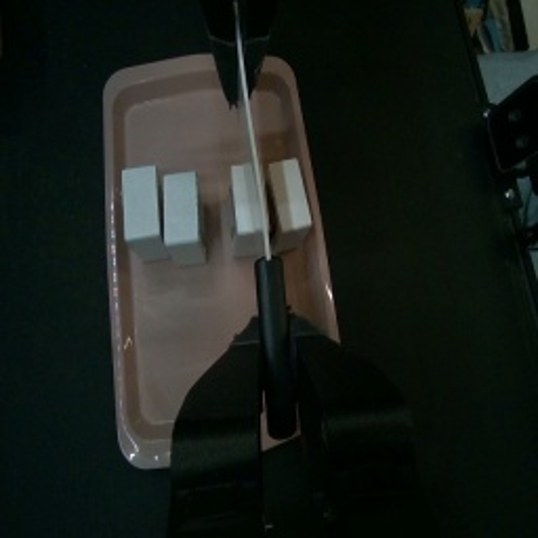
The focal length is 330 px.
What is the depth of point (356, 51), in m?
0.273
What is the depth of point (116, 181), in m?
0.228
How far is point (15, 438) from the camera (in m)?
0.193
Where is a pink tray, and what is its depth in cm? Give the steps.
Position in the image: (169, 322)
Edge pixels: (107, 265), (231, 258)
Size in the image = sqrt((231 - 107)^2 + (265 - 258)^2) = 124 px
True size: about 8.1 cm
Distance from the camera = focal length * true size / size in the image = 330 * 8.1 / 124 = 21.6 cm
